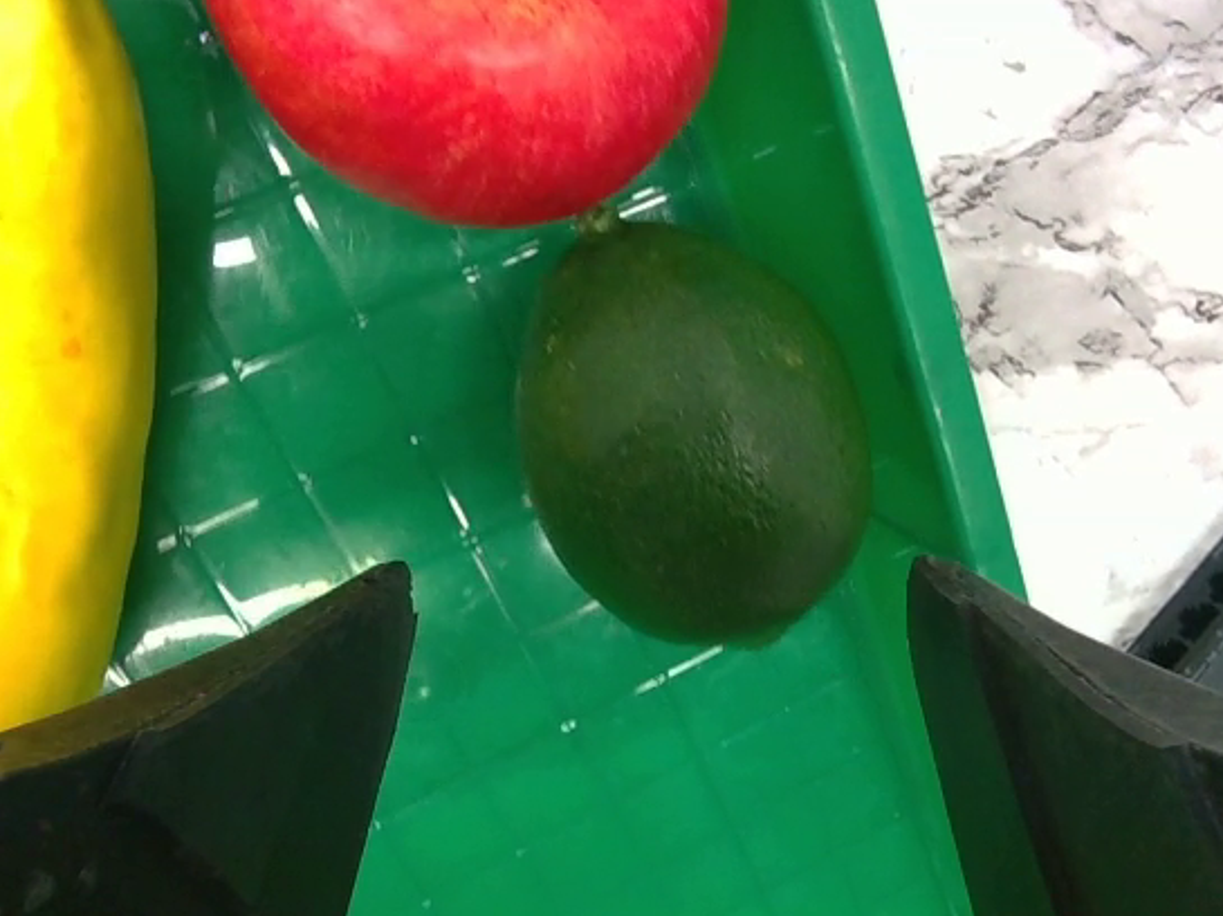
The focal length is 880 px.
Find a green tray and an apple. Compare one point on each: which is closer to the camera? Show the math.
Green tray: at (624, 816), depth ≈ 23.3 cm
Apple: at (483, 75), depth ≈ 11.5 cm
Comparison: 11.5 < 23.3
Closer: apple
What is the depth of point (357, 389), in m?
0.183
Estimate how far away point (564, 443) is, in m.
0.150
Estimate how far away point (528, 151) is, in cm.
12.2
